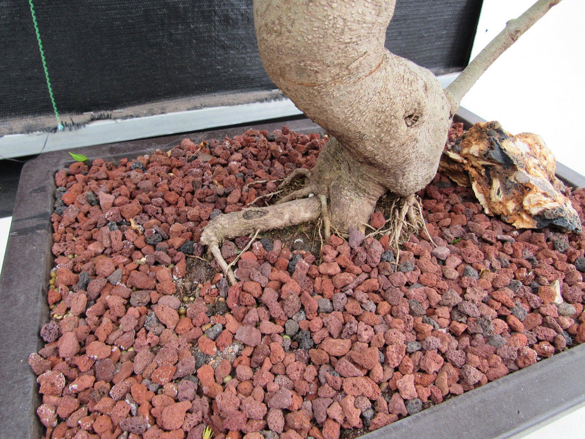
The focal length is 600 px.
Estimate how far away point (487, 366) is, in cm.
34.8
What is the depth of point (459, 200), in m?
0.453
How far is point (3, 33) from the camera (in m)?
0.485
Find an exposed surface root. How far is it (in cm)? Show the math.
Pixel: (256, 224)
Endpoints: (202, 243), (320, 200)
Apparent size = √((320 - 202)² + (243 - 200)²) = 126 px
Physical size ≈ 8.5 cm
Distance from the camera = focal length · physical size / apparent size = 600 · 8.5 / 126 = 40.5 cm
